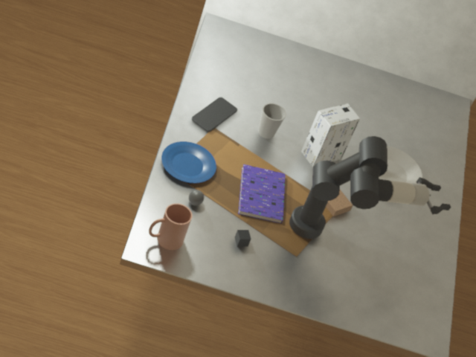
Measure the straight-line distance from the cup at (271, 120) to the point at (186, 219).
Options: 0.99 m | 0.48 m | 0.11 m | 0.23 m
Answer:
0.48 m
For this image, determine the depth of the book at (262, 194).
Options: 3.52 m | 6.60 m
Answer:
3.52 m
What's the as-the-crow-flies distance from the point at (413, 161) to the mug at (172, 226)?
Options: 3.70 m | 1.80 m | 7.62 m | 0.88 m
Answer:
0.88 m
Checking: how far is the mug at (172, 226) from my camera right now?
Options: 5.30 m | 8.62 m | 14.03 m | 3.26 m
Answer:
3.26 m
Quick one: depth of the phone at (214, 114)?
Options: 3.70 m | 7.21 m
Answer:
3.70 m
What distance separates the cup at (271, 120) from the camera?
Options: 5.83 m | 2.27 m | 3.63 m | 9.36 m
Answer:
3.63 m
